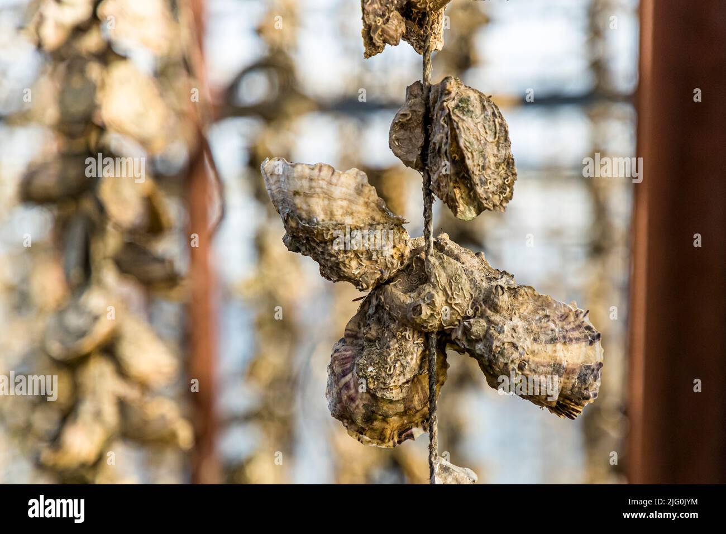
The straight-line distance between the cluster of oyster shells seen at (424, 306) and the rope seen at (428, 265) is 2.4 cm.
Based on the photo, the length of the oyster shell seen at (490, 328) is estimated at 11.6 cm.
Lengthwise, the cluster of oyster shells seen at (424, 306) comes in at around 20.2 cm.
